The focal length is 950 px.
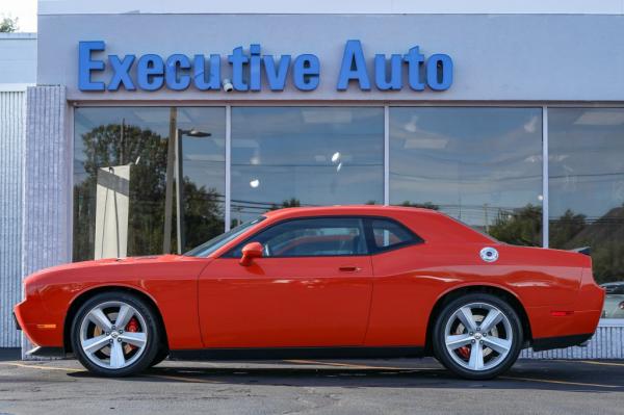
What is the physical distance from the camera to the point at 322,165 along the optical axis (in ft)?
36.1

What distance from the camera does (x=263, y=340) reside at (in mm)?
7586

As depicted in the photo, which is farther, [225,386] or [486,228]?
[486,228]

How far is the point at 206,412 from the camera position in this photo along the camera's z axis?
236 inches

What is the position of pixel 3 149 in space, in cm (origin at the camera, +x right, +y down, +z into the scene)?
(-390, -74, 1202)

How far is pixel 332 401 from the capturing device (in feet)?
21.0

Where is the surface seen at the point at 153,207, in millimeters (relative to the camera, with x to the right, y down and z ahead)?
(-1831, 0, 10961)

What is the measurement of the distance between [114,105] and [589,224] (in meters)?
5.60

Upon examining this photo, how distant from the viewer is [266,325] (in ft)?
24.8

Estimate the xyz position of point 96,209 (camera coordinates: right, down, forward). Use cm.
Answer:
(-252, 2, 1107)

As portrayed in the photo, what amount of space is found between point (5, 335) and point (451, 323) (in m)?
6.28

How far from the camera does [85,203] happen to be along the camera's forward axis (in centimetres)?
1103

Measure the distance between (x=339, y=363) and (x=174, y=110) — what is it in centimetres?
364

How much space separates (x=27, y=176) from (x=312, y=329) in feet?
15.1

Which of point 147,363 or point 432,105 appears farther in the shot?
point 432,105

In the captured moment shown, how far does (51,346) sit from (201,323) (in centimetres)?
125

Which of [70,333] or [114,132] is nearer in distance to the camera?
[70,333]

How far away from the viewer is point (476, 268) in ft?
25.1

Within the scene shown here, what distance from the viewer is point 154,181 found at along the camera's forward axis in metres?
11.0

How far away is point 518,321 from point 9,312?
22.0ft

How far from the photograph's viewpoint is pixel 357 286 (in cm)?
759
